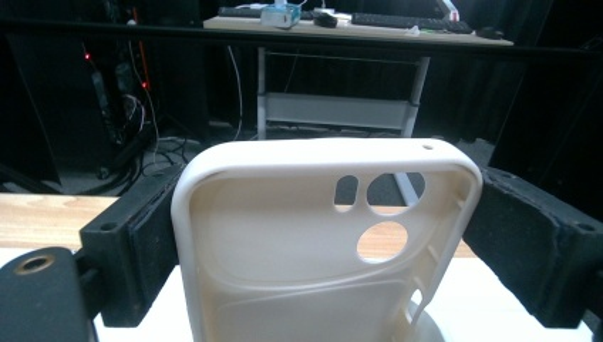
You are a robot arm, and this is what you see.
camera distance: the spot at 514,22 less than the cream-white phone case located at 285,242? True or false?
False.
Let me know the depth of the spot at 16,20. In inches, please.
34 inches.
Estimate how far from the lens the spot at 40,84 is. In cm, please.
113 centimeters.
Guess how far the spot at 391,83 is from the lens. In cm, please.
160 centimeters.
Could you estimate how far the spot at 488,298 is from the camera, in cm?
24 centimeters.
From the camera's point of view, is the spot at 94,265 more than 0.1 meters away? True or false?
False.
